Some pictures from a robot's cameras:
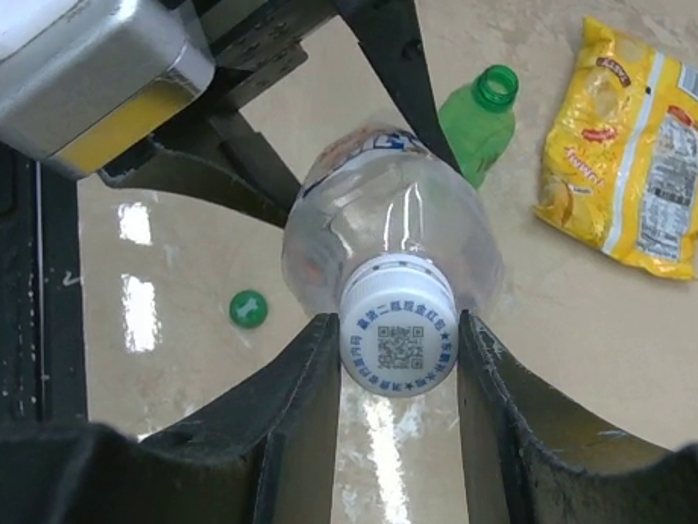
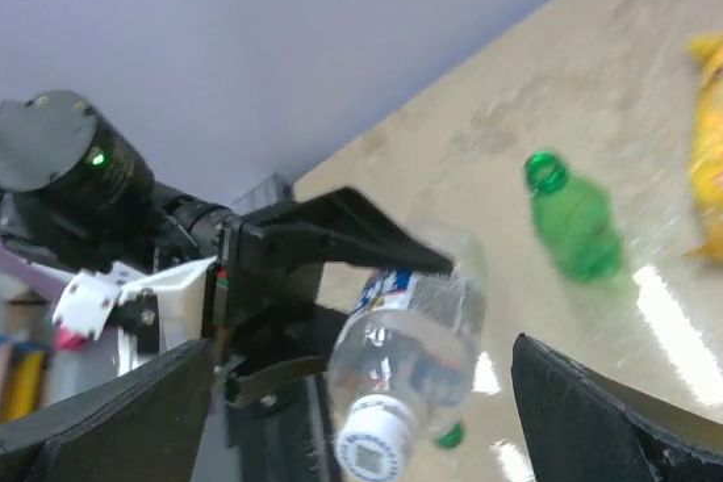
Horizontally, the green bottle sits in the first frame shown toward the right.
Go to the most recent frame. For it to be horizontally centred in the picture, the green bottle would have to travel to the left.
